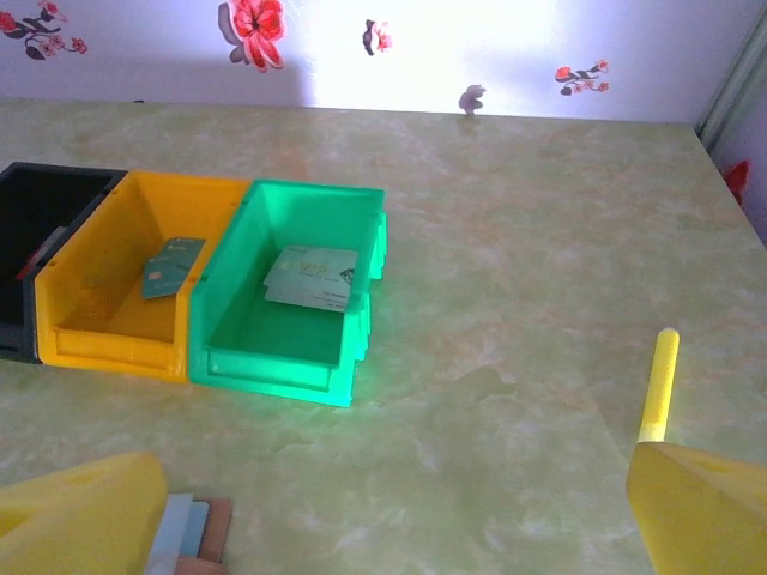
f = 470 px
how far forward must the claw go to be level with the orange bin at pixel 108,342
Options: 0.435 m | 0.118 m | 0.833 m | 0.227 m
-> 0.227 m
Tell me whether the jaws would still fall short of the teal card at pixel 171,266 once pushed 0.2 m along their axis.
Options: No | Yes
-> Yes
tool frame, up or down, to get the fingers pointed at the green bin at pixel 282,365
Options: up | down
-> down
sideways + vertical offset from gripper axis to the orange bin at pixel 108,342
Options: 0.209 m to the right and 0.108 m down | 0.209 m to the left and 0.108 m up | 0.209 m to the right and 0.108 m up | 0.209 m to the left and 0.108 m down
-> 0.209 m to the left and 0.108 m down
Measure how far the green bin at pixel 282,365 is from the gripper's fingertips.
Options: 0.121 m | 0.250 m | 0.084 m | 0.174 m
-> 0.250 m
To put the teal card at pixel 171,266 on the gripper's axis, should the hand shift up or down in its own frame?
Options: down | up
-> down
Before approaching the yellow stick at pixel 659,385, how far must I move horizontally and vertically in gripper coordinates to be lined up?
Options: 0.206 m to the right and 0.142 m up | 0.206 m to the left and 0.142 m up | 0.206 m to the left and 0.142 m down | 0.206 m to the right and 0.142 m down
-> 0.206 m to the right and 0.142 m down
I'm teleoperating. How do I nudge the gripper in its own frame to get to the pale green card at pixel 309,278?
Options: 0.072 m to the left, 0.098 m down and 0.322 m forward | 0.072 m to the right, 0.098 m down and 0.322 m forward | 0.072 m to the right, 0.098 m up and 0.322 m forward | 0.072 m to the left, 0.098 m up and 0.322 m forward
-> 0.072 m to the left, 0.098 m down and 0.322 m forward
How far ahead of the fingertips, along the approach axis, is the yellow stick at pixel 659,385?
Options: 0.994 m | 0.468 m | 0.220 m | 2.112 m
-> 0.220 m
